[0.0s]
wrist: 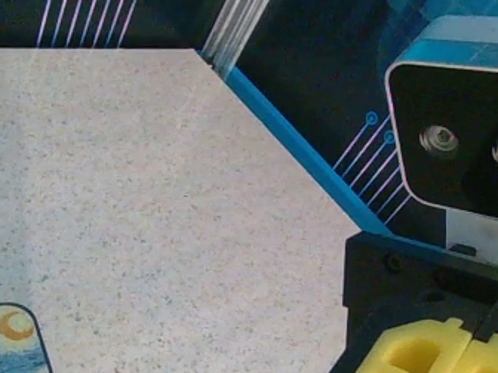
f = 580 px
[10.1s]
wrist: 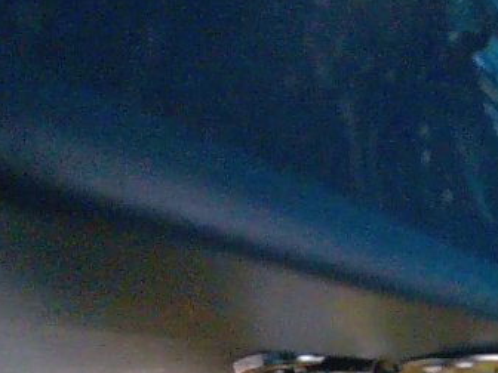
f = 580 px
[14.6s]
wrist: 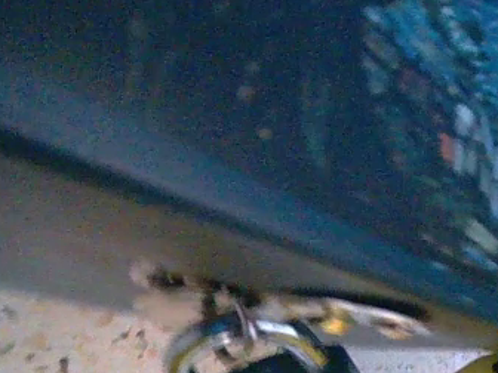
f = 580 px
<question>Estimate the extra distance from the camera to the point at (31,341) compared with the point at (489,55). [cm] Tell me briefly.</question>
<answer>3.2 centimetres farther.</answer>
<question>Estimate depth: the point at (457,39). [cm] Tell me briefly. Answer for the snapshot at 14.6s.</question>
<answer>7.4 centimetres.</answer>
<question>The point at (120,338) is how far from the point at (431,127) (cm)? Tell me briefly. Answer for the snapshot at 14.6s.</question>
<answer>I'd say 8.5 centimetres.</answer>
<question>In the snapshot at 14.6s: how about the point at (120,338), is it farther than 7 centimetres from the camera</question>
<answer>yes</answer>
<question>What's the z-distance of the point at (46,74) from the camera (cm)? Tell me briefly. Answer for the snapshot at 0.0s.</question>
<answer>It's about 67.2 centimetres away.</answer>
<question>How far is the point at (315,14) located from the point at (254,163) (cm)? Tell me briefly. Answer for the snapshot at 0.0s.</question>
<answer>Somewhere around 23.6 centimetres.</answer>
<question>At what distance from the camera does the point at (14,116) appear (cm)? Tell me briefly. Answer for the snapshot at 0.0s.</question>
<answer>It's roughly 60.1 centimetres from the lens.</answer>
